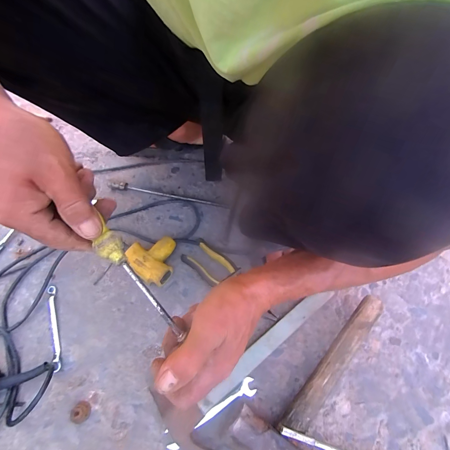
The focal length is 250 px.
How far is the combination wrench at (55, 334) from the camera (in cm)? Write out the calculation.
Edge pixels: (52, 285), (57, 372)
Real size across the line of sight ≈ 14.3 cm
Size in pixels = √((57 − 52)² + (372 − 285)²) = 87 px
Distance = focal length × real size / size in pixels = 250 × 14.3 / 87 = 41.1 cm
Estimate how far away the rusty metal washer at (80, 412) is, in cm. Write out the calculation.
Edge pixels: (80, 400), (80, 423)
Real size across the line of sight ≈ 3.3 cm
Size in pixels = 423 − 400 = 23 px
Distance = focal length × real size / size in pixels = 250 × 3.3 / 23 = 35.9 cm
